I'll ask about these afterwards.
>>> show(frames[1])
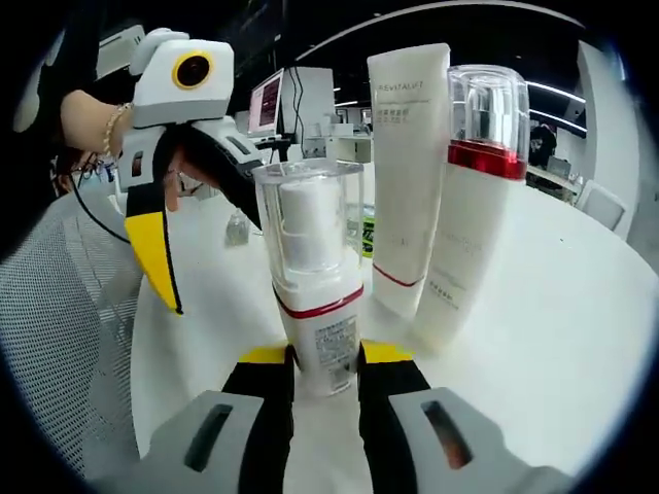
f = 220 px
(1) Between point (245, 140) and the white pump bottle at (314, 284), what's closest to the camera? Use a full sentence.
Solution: Between point (245, 140) and the white pump bottle at (314, 284), the lens is nearest to the white pump bottle at (314, 284).
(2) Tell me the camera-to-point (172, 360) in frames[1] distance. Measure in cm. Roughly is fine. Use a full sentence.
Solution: Point (172, 360) in frames[1] lies at roughly 12 cm from the camera.
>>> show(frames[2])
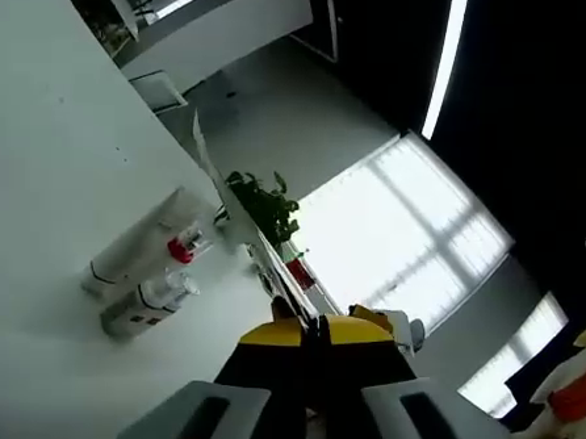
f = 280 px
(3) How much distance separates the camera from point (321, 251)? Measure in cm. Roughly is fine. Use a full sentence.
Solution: Seen from the camera, point (321, 251) lies at a depth of 264 cm.
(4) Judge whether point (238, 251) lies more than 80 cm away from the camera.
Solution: Yes.
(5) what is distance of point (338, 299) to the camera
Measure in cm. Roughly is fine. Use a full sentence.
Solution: Point (338, 299) sits 247 cm from the camera.
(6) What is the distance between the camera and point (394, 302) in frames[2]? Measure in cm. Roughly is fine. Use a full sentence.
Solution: Point (394, 302) in frames[2] has a depth from the camera of 236 cm.
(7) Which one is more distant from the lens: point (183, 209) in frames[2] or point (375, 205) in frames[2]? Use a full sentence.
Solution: Given point (183, 209) in frames[2] and point (375, 205) in frames[2], the farther one from the lens is point (375, 205) in frames[2].
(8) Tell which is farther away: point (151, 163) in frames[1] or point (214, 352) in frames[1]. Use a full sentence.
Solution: Between point (151, 163) in frames[1] and point (214, 352) in frames[1], the one lying at greater depth is point (214, 352) in frames[1].
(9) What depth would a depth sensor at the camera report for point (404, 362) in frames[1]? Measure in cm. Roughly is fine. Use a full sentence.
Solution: The z-distance from the camera to point (404, 362) in frames[1] is 8 cm.
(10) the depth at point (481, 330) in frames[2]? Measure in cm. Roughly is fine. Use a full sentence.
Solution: The camera is separated from point (481, 330) in frames[2] by 202 cm.
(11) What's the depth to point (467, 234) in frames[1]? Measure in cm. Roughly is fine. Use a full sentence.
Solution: Point (467, 234) in frames[1] appears at a camera distance of 8 cm.
